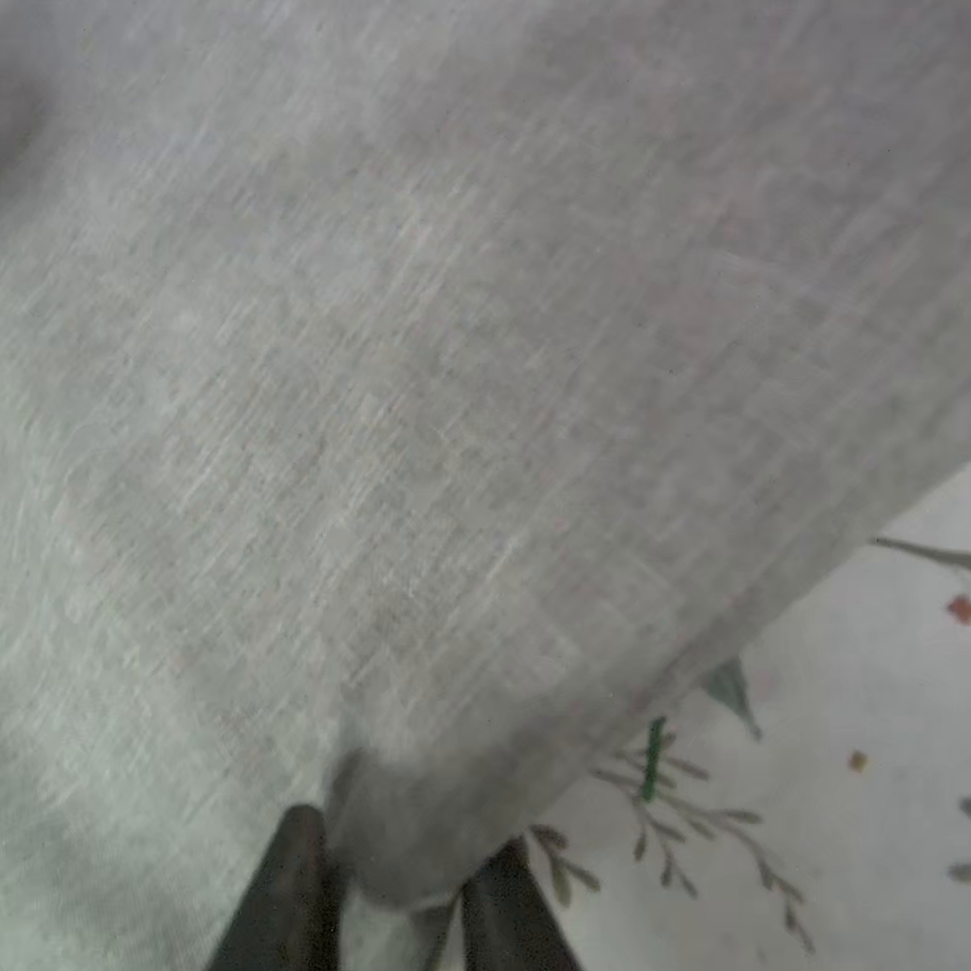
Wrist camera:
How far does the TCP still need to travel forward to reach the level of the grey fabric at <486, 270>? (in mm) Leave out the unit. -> 44
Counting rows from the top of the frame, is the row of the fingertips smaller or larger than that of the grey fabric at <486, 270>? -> larger
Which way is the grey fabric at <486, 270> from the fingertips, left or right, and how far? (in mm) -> right by 14
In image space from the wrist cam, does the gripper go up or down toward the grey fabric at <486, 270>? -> up
